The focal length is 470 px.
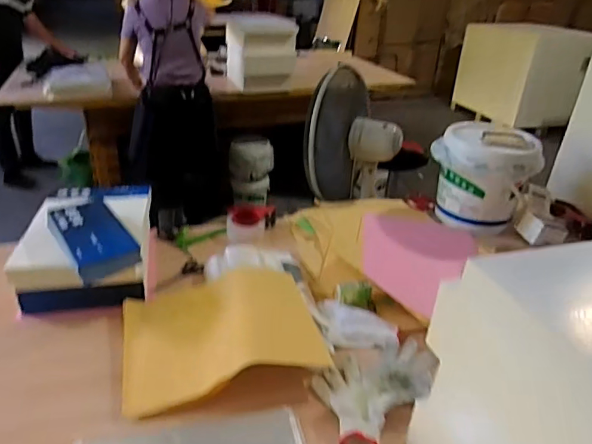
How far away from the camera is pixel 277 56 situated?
2.552 meters

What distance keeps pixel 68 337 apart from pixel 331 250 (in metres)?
0.638

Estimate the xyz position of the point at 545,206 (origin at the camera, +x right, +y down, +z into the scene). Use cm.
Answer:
(69.7, -4.3, 138.3)

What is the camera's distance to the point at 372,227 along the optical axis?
4.246ft

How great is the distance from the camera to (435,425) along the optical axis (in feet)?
2.231

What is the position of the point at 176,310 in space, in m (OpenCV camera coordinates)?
(-0.245, 0.182, 0.962)

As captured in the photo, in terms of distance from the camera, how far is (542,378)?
1.677 ft

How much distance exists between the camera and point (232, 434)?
75.7 centimetres

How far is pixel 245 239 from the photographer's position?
4.200 ft

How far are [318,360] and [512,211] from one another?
83.8 centimetres

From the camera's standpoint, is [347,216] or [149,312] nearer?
[149,312]

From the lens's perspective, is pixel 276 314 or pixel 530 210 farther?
pixel 530 210

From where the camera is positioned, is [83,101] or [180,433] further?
[83,101]

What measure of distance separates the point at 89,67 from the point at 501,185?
90.24 inches

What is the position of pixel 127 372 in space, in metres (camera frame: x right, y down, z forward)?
(-0.299, 0.266, 0.822)

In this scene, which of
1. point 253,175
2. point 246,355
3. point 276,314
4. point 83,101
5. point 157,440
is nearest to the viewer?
point 157,440

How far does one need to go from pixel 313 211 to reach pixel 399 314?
1.532 feet

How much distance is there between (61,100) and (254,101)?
974mm

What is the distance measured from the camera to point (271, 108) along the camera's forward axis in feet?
8.616

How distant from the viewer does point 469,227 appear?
1329 mm

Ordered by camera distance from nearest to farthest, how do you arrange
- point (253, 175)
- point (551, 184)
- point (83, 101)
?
point (551, 184), point (83, 101), point (253, 175)

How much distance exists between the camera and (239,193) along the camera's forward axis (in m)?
2.753

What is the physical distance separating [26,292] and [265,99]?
1.892 m
